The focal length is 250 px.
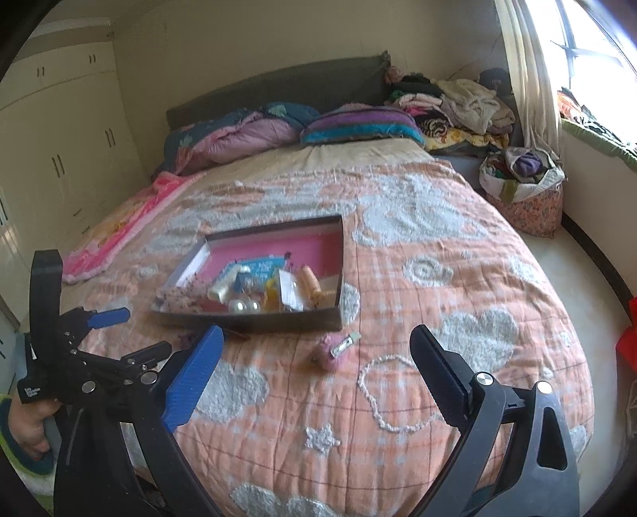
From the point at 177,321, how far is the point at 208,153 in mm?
1264

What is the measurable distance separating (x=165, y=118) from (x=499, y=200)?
3.09 meters

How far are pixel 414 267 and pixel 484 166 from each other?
135.4 centimetres

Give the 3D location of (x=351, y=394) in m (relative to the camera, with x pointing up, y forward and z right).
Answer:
(-0.137, 0.221, 0.036)

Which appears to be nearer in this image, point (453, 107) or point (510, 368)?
point (510, 368)

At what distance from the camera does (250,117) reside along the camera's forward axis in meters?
1.28

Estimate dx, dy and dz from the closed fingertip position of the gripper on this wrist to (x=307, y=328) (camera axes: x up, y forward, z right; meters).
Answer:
(-0.046, 0.159, -0.011)

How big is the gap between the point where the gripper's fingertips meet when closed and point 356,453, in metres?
0.15

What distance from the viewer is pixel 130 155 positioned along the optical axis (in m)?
2.08

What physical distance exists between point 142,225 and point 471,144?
1.88 meters

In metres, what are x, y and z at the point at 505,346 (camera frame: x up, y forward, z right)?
(-0.102, 0.213, 0.224)

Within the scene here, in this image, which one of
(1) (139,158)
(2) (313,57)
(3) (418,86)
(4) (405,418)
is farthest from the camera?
(1) (139,158)

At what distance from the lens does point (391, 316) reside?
0.939ft

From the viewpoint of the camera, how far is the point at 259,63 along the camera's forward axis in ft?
5.50

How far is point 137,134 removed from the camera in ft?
6.71

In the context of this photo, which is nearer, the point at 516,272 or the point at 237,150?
the point at 516,272

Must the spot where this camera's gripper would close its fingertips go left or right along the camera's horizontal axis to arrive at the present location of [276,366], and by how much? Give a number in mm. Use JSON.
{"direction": "left", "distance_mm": 48}

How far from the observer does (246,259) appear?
446 millimetres

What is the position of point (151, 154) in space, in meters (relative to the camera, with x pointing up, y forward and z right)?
(1.267, 2.228, -1.977)

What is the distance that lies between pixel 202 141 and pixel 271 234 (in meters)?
1.13

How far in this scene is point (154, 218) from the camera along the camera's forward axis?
804 mm

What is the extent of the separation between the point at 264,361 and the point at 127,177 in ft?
9.92

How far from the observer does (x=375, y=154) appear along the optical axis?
0.90 meters

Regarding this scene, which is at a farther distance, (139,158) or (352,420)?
(139,158)

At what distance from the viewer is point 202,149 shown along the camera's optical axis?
1.21m

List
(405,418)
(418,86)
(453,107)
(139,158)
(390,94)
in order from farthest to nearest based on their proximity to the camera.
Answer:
(139,158) → (390,94) → (418,86) → (453,107) → (405,418)

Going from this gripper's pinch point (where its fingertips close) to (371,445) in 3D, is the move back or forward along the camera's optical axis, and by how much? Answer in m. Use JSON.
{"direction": "forward", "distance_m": 0.046}
